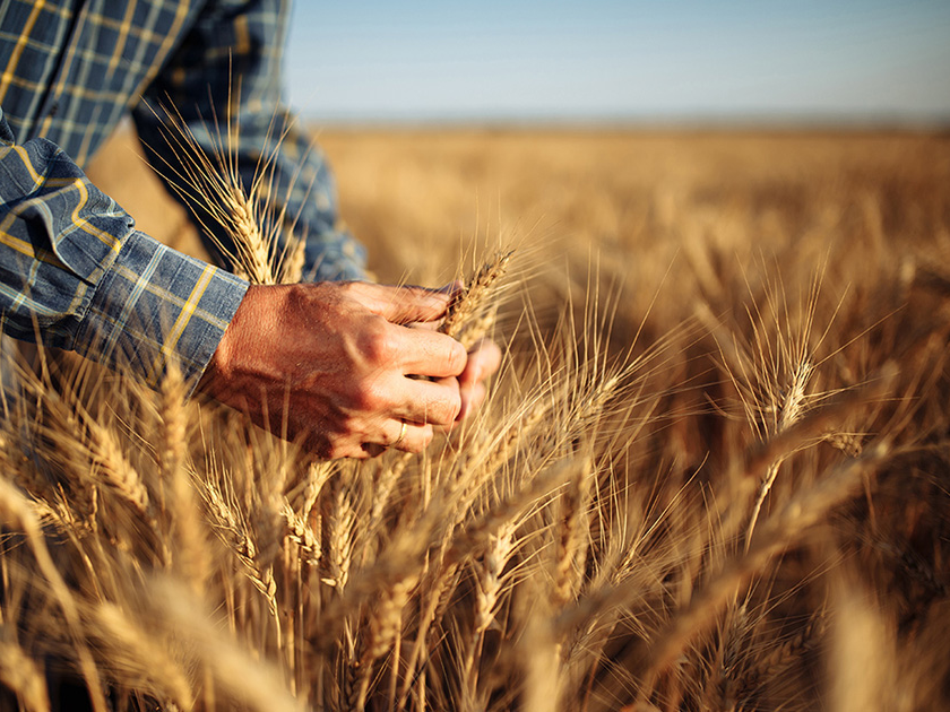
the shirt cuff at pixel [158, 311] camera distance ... 34.7 cm
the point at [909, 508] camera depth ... 46.1 cm
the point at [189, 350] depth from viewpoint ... 34.8 cm
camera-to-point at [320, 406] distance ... 36.1 cm
